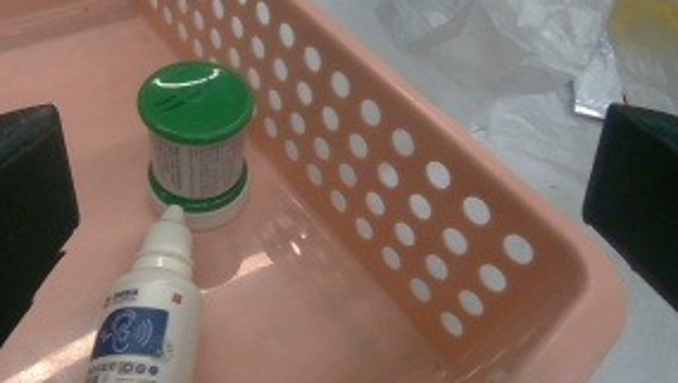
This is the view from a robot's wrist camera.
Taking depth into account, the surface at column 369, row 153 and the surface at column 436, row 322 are 2.5 inches apart.
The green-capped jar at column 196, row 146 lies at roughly 6.5 inches from the camera.
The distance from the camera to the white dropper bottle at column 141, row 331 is 5.8 inches.
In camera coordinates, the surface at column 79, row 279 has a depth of 7.2 inches.
